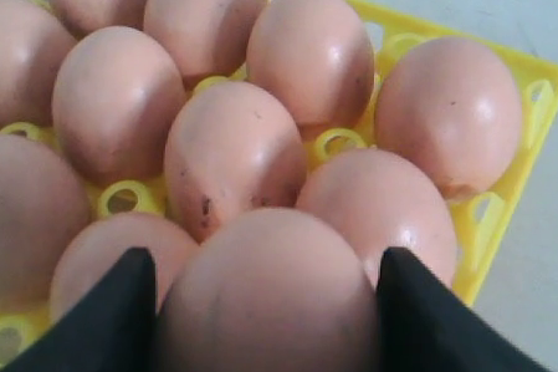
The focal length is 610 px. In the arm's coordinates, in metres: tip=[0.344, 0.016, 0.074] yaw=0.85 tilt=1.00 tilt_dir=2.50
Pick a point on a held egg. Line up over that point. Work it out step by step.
Held egg: at (267, 341)
Spot straight below the gripper: (268, 291)
Error right in the picture: about 0.002 m
Error up in the picture: about -0.016 m
Picture right, in the arm's axes = (cos(yaw), sin(yaw)) = (cos(0.85), sin(0.85)) = (0.660, 0.751)
Picture up, in the arm's axes = (-sin(yaw), cos(yaw)) = (-0.751, 0.660)
Move = error right * picture right + error up * picture up = 0.002 * (0.660, 0.751) + (-0.016) * (-0.751, 0.660) = (0.013, -0.009) m
New position = tip + move = (0.344, 0.016) + (0.013, -0.009) = (0.357, 0.007) m
Distance to move = sqrt(0.013^2 + (-0.009)^2) = 0.016 m
Lined up to begin with (within 0.02 m)? 0.016 < 0.02, so yes
